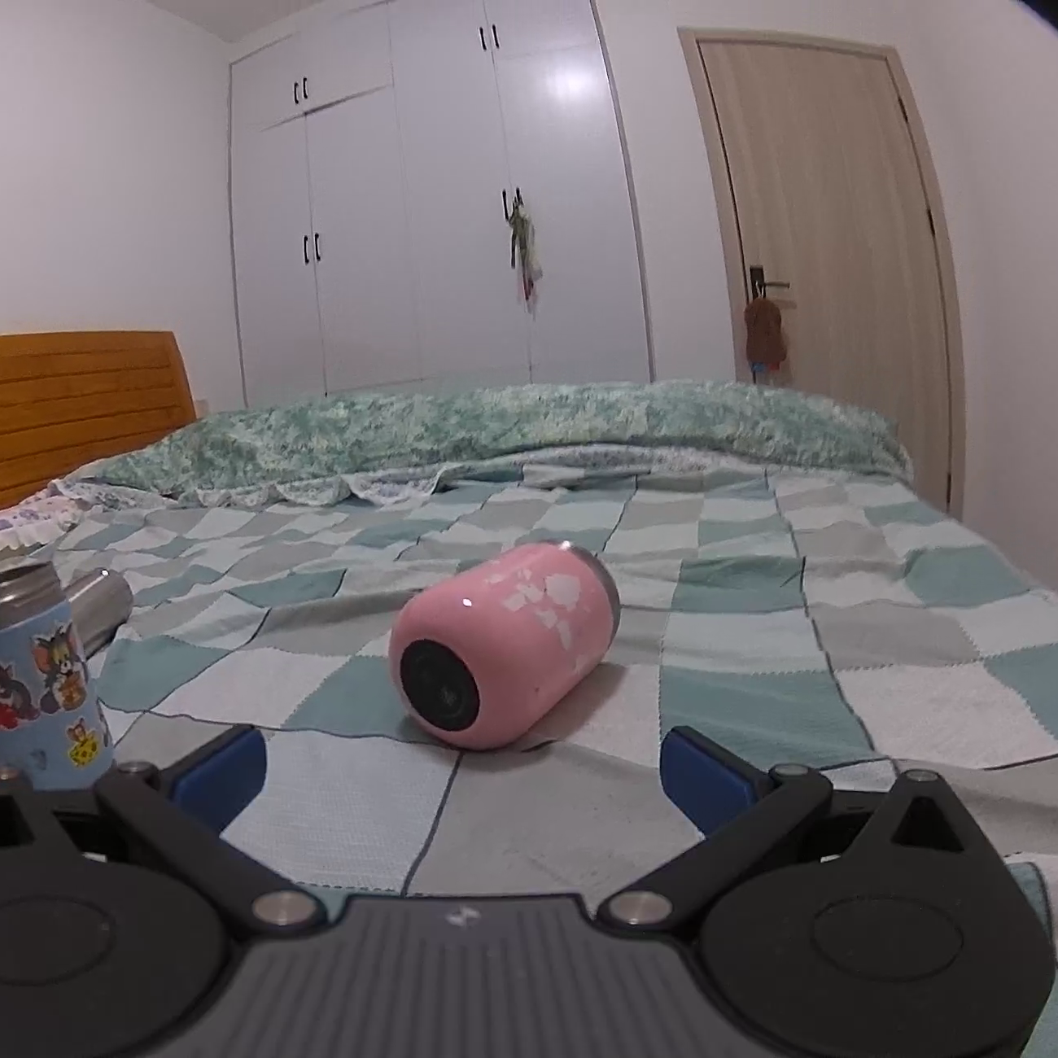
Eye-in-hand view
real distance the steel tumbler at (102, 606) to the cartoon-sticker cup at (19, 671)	10.5 inches
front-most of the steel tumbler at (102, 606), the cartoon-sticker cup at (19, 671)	the cartoon-sticker cup
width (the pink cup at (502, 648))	3.0 inches
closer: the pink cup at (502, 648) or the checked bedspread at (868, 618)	the pink cup
